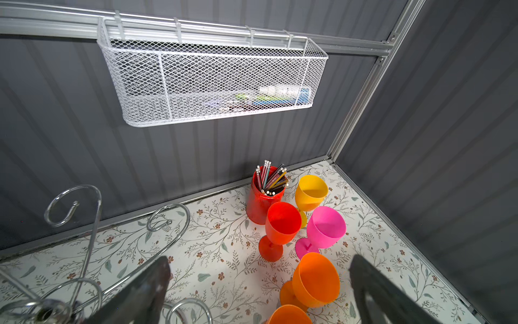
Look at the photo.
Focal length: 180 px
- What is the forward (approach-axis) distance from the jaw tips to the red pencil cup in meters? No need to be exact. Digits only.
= 0.35
